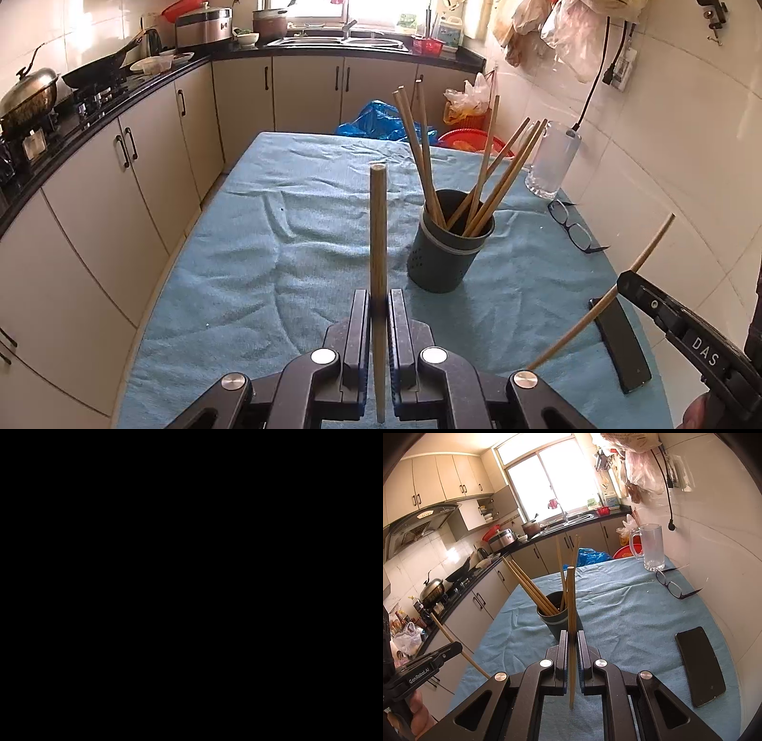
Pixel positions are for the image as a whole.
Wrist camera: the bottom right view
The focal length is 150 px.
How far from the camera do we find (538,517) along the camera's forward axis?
1817 mm

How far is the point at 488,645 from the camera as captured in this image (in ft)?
1.36

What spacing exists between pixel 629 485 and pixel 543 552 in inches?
44.29

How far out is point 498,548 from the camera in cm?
153.3

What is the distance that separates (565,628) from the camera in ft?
0.98

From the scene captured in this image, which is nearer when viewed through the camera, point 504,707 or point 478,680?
point 504,707

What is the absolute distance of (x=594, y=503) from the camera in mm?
1612

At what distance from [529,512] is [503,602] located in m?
1.39

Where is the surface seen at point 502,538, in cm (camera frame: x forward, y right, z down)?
(147.6, -78.9, -67.2)

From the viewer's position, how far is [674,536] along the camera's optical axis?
524mm

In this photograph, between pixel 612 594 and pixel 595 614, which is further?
pixel 612 594

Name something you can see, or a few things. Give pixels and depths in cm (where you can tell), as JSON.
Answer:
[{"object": "glass mug", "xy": [652, 546]}, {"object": "dark grey utensil holder", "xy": [554, 625], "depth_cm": 29.2}, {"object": "black phone", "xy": [701, 665]}]

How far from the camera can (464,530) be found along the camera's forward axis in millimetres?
1232

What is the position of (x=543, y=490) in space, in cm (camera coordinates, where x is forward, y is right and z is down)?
(162.1, -37.3, -149.5)

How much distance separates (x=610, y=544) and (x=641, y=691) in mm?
1505

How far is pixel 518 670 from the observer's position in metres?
0.30

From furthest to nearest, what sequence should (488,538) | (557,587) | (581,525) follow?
(488,538) > (581,525) > (557,587)

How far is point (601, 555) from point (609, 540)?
709 millimetres
